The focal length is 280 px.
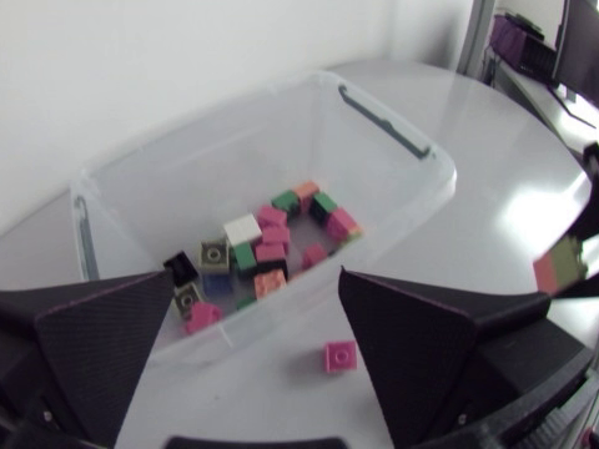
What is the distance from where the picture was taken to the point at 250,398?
0.837 feet

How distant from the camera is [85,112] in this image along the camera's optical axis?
0.337m

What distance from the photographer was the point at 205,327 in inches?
9.56

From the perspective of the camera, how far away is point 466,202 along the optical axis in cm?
41.6

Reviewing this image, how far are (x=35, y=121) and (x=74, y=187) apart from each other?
0.278 meters

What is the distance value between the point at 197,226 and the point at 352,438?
300 mm

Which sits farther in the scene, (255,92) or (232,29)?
(232,29)

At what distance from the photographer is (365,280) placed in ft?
0.296

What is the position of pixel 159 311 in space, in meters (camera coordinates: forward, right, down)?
(0.088, -0.048, 0.032)

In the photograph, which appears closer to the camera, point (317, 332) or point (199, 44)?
point (317, 332)

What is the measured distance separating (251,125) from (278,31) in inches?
14.38

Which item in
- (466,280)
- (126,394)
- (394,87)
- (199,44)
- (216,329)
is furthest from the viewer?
(394,87)

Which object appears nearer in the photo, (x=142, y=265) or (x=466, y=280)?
(x=142, y=265)

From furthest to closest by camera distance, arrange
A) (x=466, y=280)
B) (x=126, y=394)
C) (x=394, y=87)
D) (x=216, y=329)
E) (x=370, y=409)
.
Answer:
(x=394, y=87), (x=466, y=280), (x=370, y=409), (x=216, y=329), (x=126, y=394)

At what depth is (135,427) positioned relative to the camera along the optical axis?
0.215 meters

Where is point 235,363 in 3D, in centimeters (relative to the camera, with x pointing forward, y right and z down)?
(27.5, -6.4, 15.2)

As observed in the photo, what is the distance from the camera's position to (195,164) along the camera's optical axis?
256 millimetres

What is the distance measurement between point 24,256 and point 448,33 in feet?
5.275

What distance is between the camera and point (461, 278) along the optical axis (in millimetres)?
341

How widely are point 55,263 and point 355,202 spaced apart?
1.464ft

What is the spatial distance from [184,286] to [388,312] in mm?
276

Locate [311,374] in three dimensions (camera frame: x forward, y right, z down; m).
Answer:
(0.274, 0.018, 0.161)

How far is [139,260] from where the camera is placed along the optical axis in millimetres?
265
